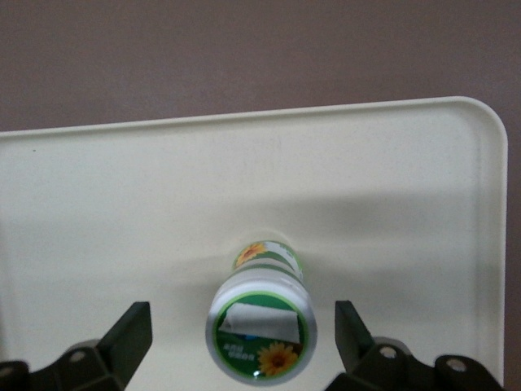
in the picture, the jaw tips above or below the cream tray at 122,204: below
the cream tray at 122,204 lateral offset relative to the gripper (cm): 9.5 to the left
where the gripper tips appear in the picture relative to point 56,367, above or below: above
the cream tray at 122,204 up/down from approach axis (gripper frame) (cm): 3.7 up
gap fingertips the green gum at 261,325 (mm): 14
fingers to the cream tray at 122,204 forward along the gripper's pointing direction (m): 0.081
